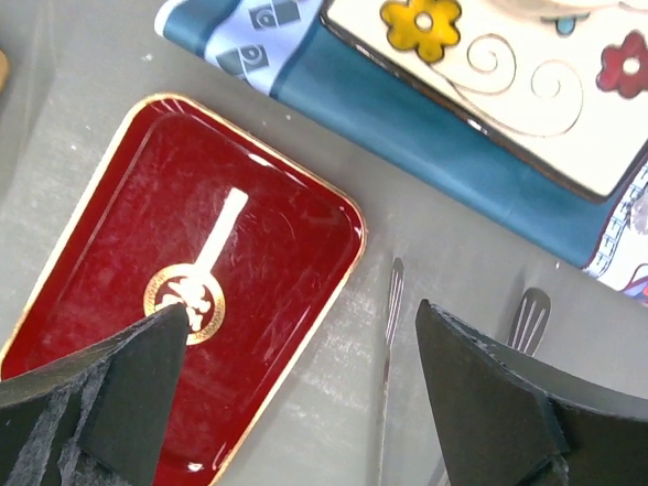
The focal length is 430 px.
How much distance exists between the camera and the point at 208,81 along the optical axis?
0.917ft

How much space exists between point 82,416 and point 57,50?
0.28 meters

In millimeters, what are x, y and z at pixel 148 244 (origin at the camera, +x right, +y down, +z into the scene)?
(-118, 1, 287)

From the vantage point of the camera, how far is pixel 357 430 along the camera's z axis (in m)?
0.30

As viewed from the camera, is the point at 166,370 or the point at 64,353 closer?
the point at 166,370

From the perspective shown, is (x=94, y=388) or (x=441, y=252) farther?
(x=441, y=252)

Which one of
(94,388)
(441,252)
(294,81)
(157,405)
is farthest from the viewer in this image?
(441,252)

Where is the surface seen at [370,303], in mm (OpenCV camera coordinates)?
(32, 42, 296)

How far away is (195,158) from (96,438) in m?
0.22

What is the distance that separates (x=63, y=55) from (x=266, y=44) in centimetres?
13.5

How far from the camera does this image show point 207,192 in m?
0.28

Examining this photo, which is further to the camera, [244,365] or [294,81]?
[244,365]

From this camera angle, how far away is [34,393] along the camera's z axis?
7.1 cm

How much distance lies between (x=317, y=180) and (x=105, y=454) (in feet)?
0.67

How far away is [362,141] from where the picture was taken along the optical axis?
0.891 ft

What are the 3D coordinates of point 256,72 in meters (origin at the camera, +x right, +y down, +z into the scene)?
(-0.041, -0.102, 0.260)

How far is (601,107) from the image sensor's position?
0.27 metres

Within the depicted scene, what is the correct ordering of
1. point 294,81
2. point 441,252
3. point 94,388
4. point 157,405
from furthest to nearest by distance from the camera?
point 441,252
point 294,81
point 157,405
point 94,388

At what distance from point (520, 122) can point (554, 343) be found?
0.15 m

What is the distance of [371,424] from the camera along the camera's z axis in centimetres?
30.5

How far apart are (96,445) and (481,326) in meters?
0.27

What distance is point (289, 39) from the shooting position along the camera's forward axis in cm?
27.1

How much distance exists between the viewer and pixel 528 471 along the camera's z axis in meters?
0.08
